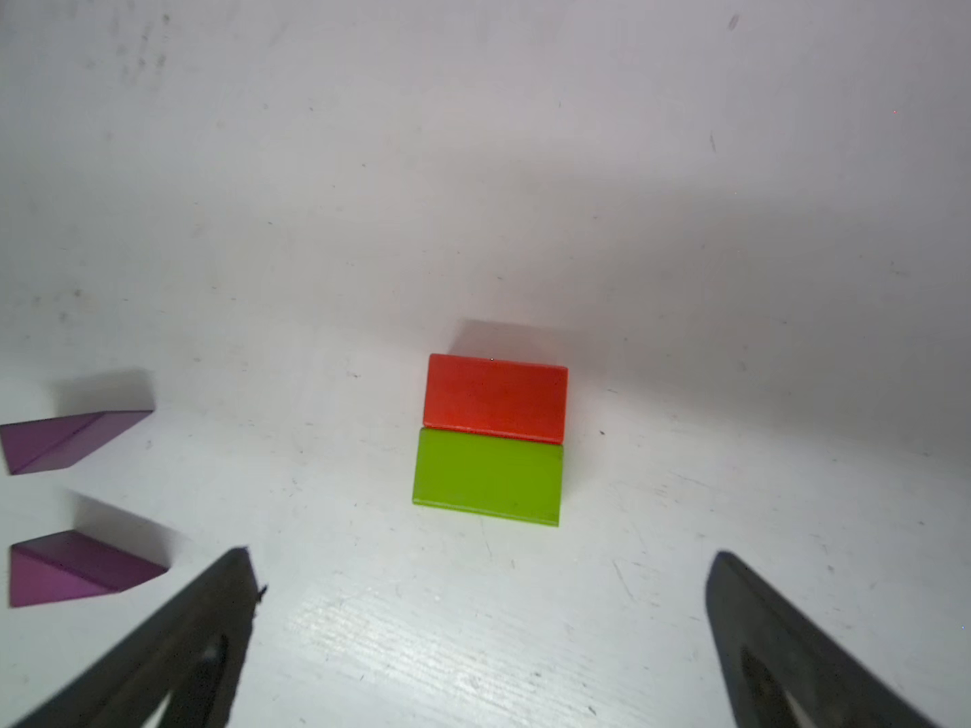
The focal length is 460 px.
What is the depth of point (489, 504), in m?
0.185
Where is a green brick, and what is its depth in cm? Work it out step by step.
Location: (476, 474)
Opposite edges: (416, 467), (560, 486)
Size in pixels = √((560 - 416)² + (486 - 467)²) = 145 px
Actual size ≈ 5.9 cm
Depth = focal length · actual size / size in pixels = 460 · 5.9 / 145 = 18.7 cm
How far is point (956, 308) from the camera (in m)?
0.197
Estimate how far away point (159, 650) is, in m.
0.069
